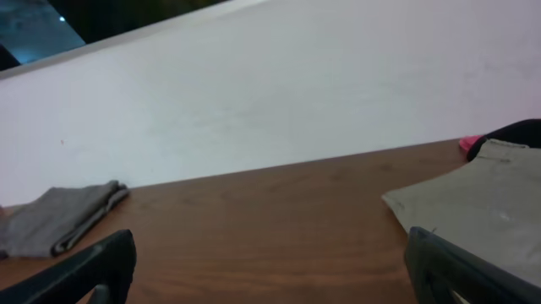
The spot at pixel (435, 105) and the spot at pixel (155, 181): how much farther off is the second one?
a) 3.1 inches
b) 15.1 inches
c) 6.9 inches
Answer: c) 6.9 inches
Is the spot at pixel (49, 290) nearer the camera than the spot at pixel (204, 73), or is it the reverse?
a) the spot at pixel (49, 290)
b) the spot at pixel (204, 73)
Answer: a) the spot at pixel (49, 290)
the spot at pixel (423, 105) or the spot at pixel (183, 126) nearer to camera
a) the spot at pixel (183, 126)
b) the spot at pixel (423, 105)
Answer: b) the spot at pixel (423, 105)
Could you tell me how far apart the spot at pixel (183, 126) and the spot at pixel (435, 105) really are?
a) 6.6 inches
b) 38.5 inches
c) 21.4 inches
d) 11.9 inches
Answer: c) 21.4 inches
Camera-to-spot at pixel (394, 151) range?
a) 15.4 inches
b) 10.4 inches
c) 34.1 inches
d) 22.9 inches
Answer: d) 22.9 inches
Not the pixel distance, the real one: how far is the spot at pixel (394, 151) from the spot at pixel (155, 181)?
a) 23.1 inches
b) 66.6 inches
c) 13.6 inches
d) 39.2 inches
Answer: a) 23.1 inches
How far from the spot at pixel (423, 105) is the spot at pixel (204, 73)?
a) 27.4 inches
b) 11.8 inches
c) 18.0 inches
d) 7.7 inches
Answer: c) 18.0 inches
